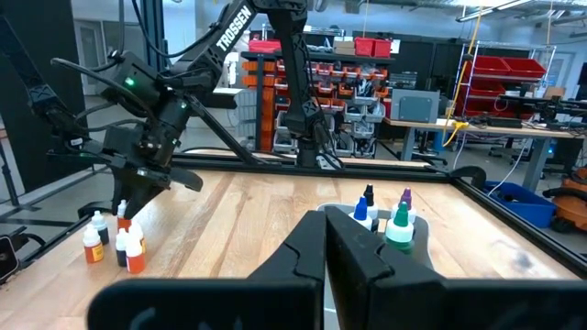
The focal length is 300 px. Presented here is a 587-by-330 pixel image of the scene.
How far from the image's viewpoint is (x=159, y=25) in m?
0.641

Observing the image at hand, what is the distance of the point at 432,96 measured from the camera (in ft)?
7.132

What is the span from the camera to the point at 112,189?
2576 mm

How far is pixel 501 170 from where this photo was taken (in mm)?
3441

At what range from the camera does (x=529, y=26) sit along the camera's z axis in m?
4.541

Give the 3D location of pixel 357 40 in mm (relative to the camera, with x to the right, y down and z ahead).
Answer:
(442, -898, 2120)

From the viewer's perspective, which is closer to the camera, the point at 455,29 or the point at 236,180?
the point at 236,180

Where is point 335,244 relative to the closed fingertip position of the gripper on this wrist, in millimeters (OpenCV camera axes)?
(1, 4, -24)

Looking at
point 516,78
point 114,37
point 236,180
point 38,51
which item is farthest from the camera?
point 114,37

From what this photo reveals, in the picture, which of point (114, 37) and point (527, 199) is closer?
point (527, 199)

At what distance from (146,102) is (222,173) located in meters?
0.310

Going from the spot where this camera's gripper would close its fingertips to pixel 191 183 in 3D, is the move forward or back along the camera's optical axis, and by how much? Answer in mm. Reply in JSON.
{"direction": "forward", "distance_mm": 327}

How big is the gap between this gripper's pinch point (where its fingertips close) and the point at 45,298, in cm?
36.6

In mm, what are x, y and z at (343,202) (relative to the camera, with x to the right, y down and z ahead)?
(97, 72, 603)

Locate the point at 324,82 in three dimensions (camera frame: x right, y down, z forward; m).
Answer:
(0.211, -0.616, 2.173)

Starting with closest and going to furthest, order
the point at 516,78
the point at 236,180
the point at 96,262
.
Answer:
the point at 96,262 < the point at 236,180 < the point at 516,78

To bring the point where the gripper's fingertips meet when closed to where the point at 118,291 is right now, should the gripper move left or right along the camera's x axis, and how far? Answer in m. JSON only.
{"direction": "left", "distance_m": 0.032}

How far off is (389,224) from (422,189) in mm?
431

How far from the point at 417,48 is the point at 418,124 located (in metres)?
1.970

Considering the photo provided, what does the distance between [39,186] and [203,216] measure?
267.2 centimetres

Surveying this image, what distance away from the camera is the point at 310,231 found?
8.3 cm

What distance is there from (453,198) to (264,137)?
81.79 inches

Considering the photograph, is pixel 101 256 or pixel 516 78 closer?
pixel 101 256

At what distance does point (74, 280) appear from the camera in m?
0.341

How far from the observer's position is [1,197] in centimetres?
215.9

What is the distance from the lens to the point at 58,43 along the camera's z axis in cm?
243.2

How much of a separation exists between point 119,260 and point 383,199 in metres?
0.481
